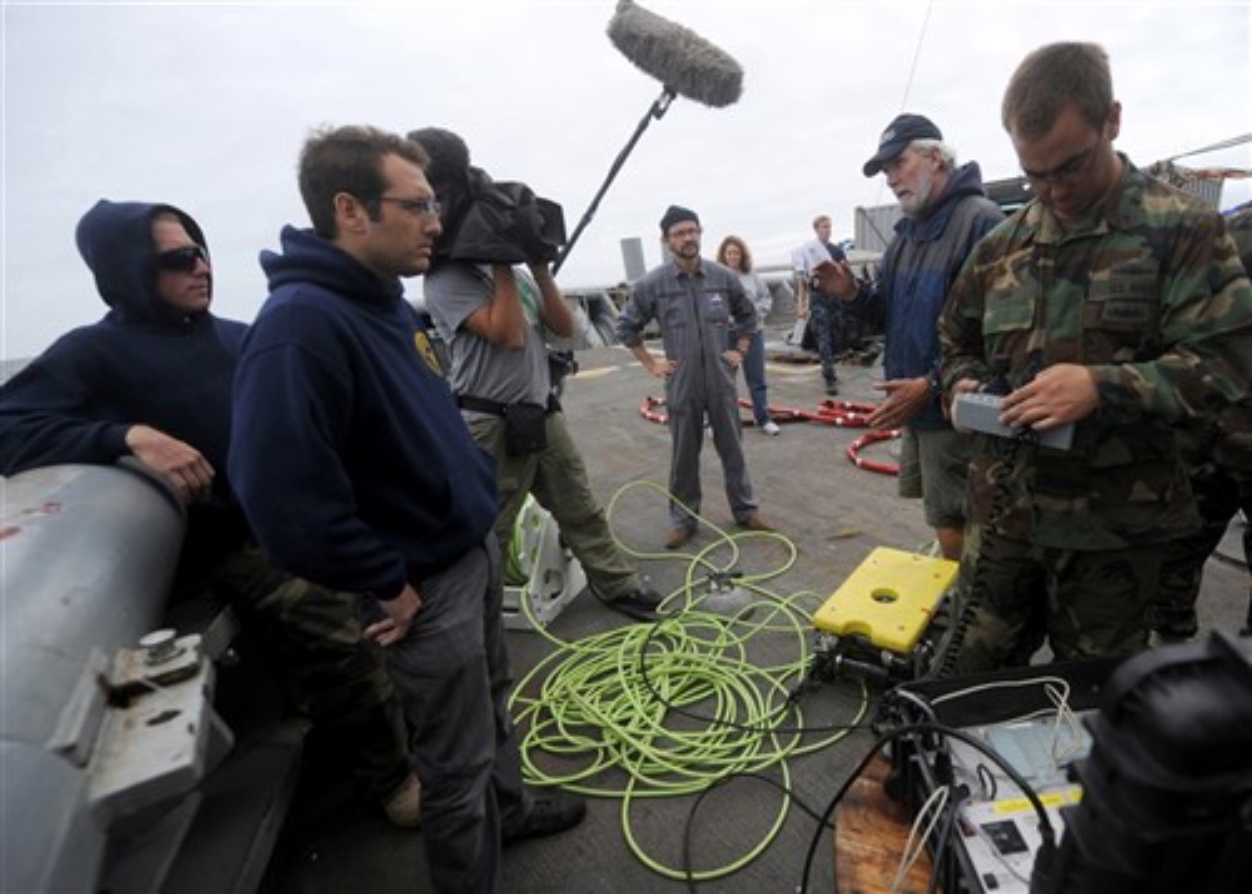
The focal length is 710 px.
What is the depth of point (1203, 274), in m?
1.264
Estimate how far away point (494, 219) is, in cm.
190.7
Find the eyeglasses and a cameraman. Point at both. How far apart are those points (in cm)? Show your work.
Eyeglasses: pixel (1065, 169), depth ≈ 129.0 cm
Cameraman: pixel (514, 359), depth ≈ 218.5 cm
Difference across the image ≈ 116.2 cm
Depth difference = 218.5 - 129.0 = 89.5 cm
Straight-line distance = √(difference across the image² + depth difference²) = √(116.2² + 89.5²) = 146.7 cm
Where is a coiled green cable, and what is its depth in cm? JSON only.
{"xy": [677, 697], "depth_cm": 214.2}
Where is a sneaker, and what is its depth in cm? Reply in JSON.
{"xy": [549, 817], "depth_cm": 172.5}
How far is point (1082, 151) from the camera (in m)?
1.277
